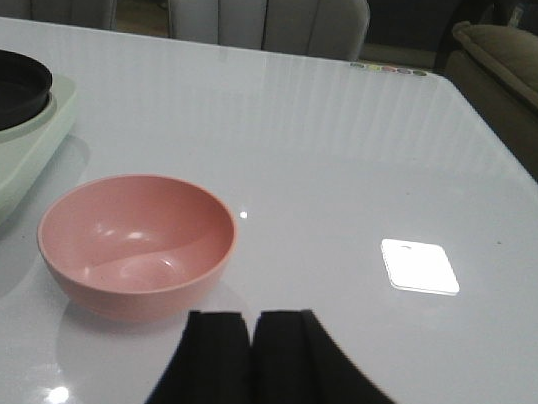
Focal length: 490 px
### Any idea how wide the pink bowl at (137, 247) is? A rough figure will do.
approximately 13 cm

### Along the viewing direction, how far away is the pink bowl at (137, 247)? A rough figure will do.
approximately 39 cm

